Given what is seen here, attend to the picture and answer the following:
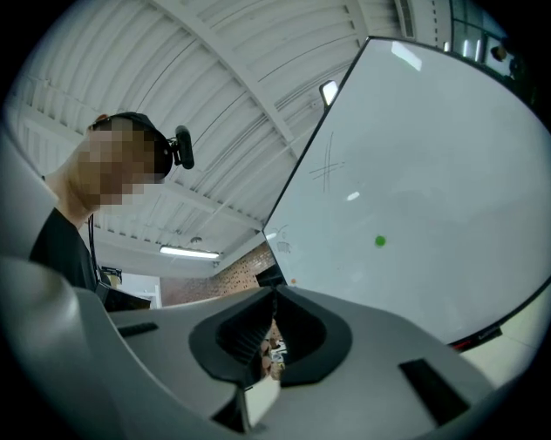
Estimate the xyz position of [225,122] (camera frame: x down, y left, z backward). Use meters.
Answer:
(-1.059, 0.544, -1.177)

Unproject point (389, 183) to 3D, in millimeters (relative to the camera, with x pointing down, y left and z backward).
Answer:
(-100, -315, -291)

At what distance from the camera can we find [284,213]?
0.706 metres

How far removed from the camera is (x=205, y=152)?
1345mm

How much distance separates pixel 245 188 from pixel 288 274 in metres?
1.649

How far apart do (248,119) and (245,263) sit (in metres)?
2.769

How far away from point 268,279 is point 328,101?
2265 mm

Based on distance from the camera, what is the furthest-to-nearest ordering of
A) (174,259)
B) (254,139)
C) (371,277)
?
(174,259)
(254,139)
(371,277)

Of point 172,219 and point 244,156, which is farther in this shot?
point 172,219

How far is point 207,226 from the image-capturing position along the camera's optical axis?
7.701ft

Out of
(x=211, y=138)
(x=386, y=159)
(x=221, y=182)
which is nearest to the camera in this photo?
(x=386, y=159)

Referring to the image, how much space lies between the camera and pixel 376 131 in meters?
0.288

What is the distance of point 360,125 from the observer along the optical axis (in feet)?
1.056

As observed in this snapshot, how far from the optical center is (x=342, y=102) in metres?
0.348

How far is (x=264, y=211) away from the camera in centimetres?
272.2

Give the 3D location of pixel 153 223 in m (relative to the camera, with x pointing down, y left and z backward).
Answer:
(0.068, 2.012, -1.720)

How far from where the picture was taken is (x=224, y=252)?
3.418 m

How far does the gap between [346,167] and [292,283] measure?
63.3cm

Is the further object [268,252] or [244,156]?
[268,252]

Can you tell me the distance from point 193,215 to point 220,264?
1.866 meters

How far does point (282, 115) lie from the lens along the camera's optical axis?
1.340 m

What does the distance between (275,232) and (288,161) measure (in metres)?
1.537

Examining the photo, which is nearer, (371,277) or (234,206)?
(371,277)
